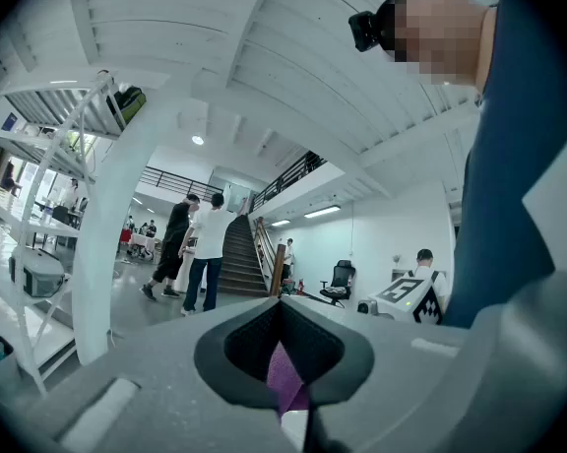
[request] For my depth test, please say which of the spot at pixel (312,149) and the spot at pixel (323,259) is the farther object.
[reply] The spot at pixel (323,259).
[request] how much behind the spot at pixel (335,123) is the spot at pixel (361,200)
[reply] Something like 163 cm.
[request] What's the distance to the spot at pixel (255,279) from the camera position?
[reply] Depth: 352 cm.
[request] Between the spot at pixel (335,123) and the spot at pixel (312,149), what's the distance?
[reply] That's roughly 43 cm.
